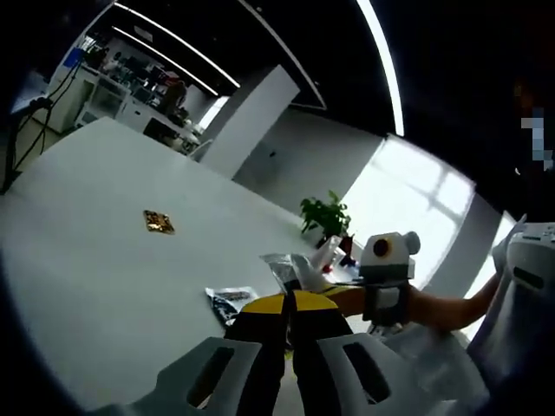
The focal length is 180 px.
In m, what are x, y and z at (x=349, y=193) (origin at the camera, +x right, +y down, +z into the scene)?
(1.035, -0.217, 2.688)

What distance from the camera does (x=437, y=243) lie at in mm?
1773

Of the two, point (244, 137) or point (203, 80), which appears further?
point (203, 80)

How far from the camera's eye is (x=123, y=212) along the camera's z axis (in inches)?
9.64

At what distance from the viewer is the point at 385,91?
1.986 metres

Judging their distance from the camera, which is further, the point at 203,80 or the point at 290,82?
the point at 203,80

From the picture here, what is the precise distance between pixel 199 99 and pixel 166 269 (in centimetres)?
635.0

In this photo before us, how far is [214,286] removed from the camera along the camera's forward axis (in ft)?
0.909

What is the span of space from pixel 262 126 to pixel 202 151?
3.600 ft

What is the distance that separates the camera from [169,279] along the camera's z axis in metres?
0.219

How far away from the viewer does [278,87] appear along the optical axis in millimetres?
2648

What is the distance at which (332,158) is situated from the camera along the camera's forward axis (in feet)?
9.683

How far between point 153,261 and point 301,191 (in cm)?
292.2

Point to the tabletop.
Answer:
(95, 260)

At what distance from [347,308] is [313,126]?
11.960ft

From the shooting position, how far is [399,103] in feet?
5.320

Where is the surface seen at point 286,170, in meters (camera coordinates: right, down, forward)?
(0.091, -0.687, 3.321)

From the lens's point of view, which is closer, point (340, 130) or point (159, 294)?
point (159, 294)

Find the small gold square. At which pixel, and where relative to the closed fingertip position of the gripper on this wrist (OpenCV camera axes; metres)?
(158, 222), offset (-0.245, -0.021, 0.184)
